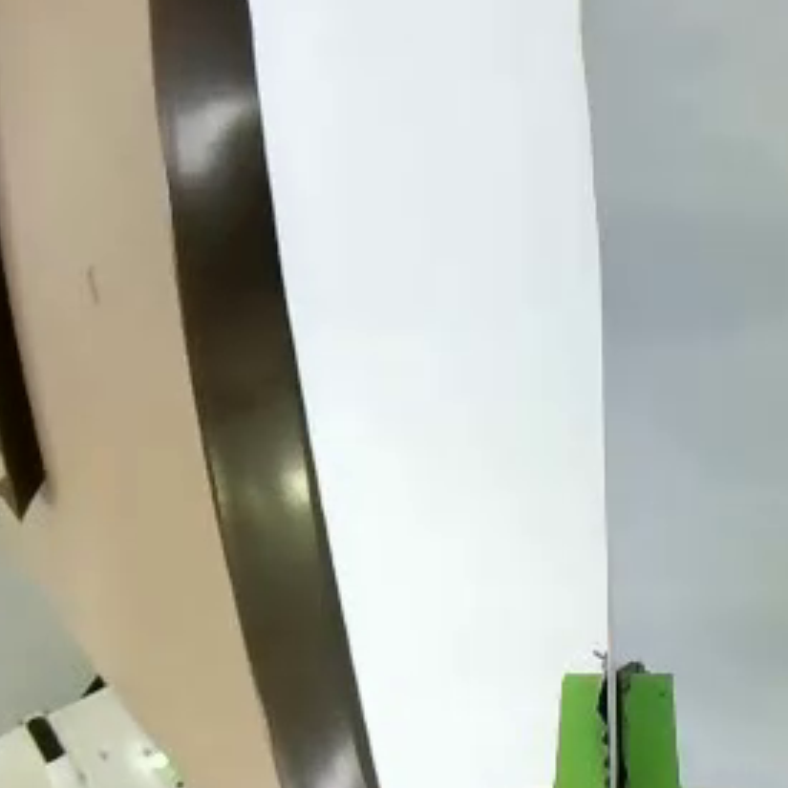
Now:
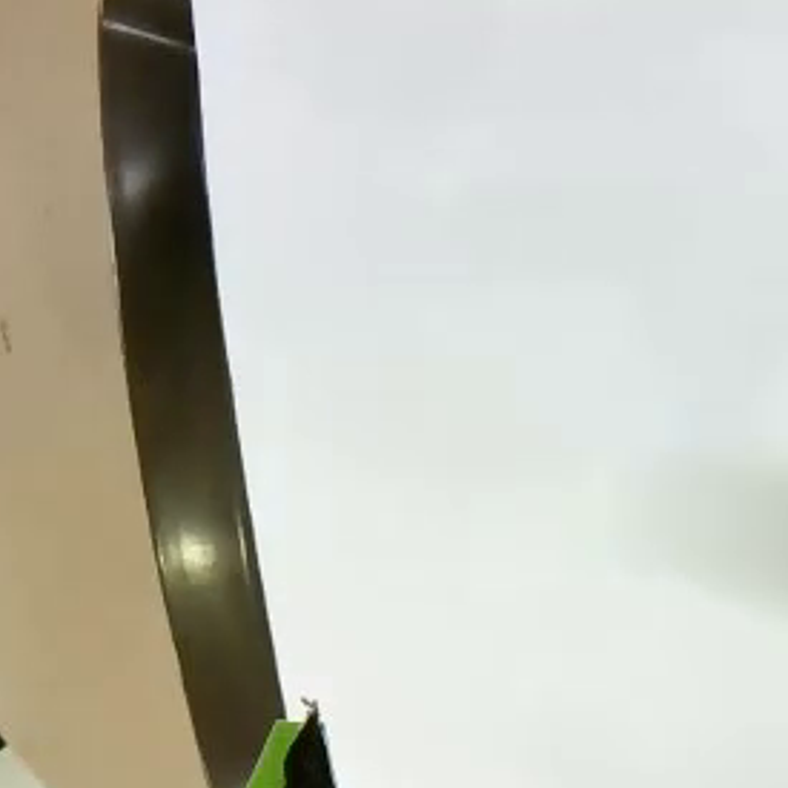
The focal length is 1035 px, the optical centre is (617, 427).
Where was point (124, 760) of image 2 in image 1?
[211, 723]
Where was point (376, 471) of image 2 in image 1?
[449, 471]
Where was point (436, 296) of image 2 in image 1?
[512, 280]
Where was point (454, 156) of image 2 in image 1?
[530, 114]
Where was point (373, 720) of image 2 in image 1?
[446, 733]
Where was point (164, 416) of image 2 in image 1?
[228, 392]
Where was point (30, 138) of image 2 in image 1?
[107, 81]
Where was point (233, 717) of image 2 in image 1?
[304, 710]
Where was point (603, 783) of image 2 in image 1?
out of view
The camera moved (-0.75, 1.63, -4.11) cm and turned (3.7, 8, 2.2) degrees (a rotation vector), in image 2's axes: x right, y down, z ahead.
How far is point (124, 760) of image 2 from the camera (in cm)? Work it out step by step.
Same point in image 1: (211, 723)
Lens distortion: too large to triangulate
Estimated depth ≈ 50.4 cm
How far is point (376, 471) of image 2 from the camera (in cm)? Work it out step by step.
Same point in image 1: (449, 471)
Lens distortion: small
Corrected for the turn = (449, 471) rotated by (-3.7, -8, -2.2) degrees = (298, 550)
Parallax in y = 550 - 471 = 79 px
Pixels from centre = 550 - 427 = 123 px
Depth = (focal length × move down - pixels from centre × move ahead) / parallax = (1035 × 1.63 - 123 × (-4.11)) / 79 = (1687.05 - (-505.53)) / 79 = 2192.58 / 79 = 27.8 cm
